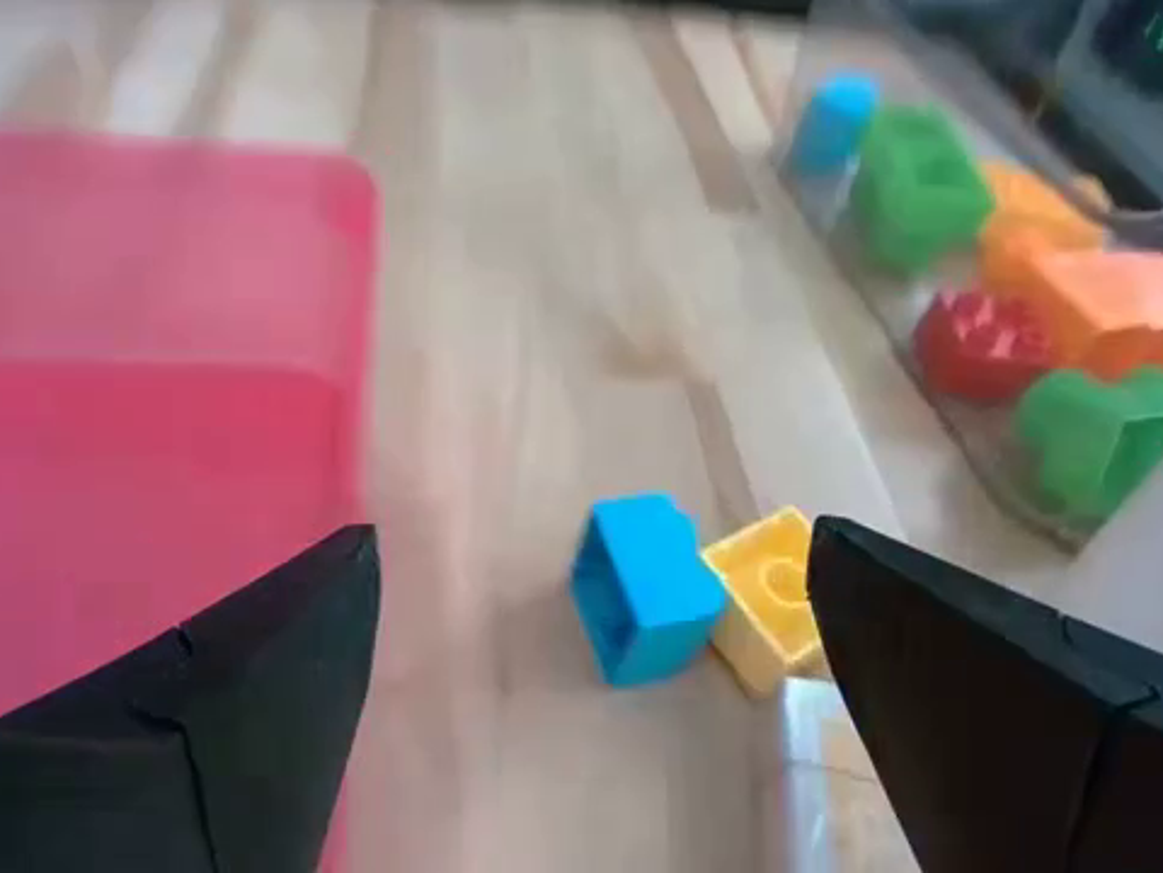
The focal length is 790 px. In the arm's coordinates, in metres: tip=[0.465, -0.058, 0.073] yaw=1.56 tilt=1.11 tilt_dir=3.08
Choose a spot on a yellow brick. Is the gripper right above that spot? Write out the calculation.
Yellow brick: pixel (762, 595)
Spot straight below the gripper: (545, 781)
Offset right in the picture ≈ 0.049 m
Offset up in the picture ≈ 0.036 m
Picture right, in the arm's axes = (cos(yaw), sin(yaw)) = (cos(1.56), sin(1.56)) = (0.011, 1.000)
Picture up, in the arm's axes = (-sin(yaw), cos(yaw)) = (-1.000, 0.011)
Move = offset right × picture right + offset up × picture up = 0.049 × (0.011, 1.000) + 0.036 × (-1.000, 0.011) = (-0.035, 0.049) m
Goal = tip + move = (0.465, -0.058) + (-0.035, 0.049) = (0.430, -0.009) m
Length of the move = √((-0.035)² + 0.049²) = 0.060 m
Lined up (within 0.02 m)? 0.060 ≥ 0.02, so no
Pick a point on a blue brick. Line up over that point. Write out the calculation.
Blue brick: pixel (643, 588)
Spot straight below the gripper: (545, 781)
Offset right in the picture ≈ 0.018 m
Offset up in the picture ≈ 0.029 m
Picture right, in the arm's axes = (cos(yaw), sin(yaw)) = (cos(1.56), sin(1.56)) = (0.011, 1.000)
Picture up, in the arm's axes = (-sin(yaw), cos(yaw)) = (-1.000, 0.011)
Move = offset right × picture right + offset up × picture up = 0.018 × (0.011, 1.000) + 0.029 × (-1.000, 0.011) = (-0.029, 0.018) m
Goal = tip + move = (0.465, -0.058) + (-0.029, 0.018) = (0.436, -0.040) m
Length of the move = √((-0.029)² + 0.018²) = 0.034 m
Already lined up (within 0.02 m)? 0.034 ≥ 0.02, so no
